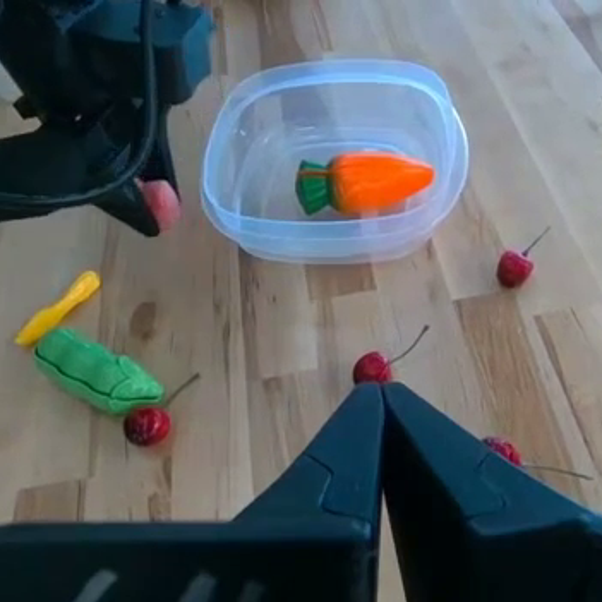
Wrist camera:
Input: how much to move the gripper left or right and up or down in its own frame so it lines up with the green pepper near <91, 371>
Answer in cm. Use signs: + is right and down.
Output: [-14.6, 8.7]
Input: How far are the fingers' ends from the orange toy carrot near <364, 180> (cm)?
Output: 29.0
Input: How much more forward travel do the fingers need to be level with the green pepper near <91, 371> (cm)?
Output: 18.9
